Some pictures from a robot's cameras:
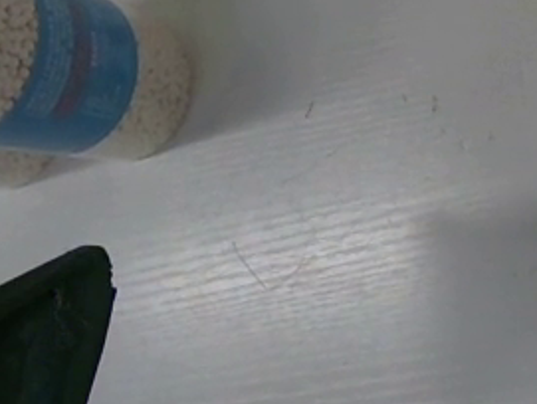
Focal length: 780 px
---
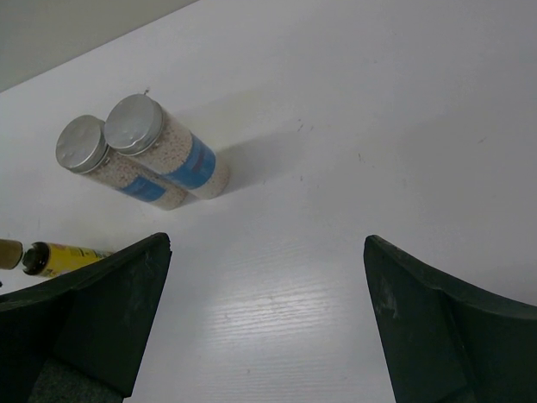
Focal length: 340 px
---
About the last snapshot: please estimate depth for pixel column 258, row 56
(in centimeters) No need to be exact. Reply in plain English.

The depth of pixel column 258, row 56 is 48 centimeters.

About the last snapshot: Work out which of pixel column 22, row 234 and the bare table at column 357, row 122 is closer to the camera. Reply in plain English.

Pixel column 22, row 234 and the bare table at column 357, row 122 differ in depth, and the closer of them is the bare table at column 357, row 122.

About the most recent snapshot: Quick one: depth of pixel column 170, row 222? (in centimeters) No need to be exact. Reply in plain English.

The camera sees pixel column 170, row 222 at a depth of 45 centimeters.

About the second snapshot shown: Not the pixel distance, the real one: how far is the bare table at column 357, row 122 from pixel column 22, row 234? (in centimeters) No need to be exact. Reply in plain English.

distance from the bare table at column 357, row 122 to pixel column 22, row 234 is roughly 53 centimeters

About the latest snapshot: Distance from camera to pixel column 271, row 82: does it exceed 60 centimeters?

no

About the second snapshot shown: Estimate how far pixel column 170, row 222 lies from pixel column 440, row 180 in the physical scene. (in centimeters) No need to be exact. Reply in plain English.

Between pixel column 440, row 180 and pixel column 170, row 222, the distance is 33 centimeters.

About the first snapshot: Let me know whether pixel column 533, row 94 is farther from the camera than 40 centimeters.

no

